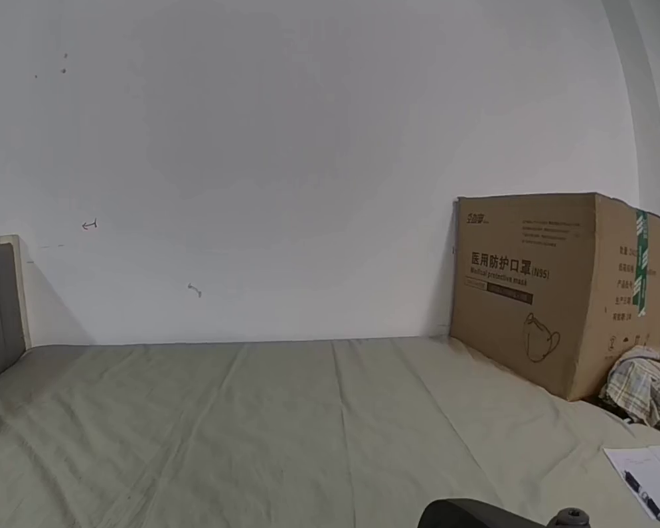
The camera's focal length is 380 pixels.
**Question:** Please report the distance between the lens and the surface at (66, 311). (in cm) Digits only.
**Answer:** 100.0

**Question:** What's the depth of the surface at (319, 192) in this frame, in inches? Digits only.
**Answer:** 47.9

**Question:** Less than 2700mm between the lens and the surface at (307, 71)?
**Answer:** yes

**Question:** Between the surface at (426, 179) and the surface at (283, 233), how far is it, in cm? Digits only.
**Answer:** 54.9

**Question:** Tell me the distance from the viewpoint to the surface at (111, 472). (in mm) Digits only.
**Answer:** 425

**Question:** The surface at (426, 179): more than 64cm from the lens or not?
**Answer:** yes

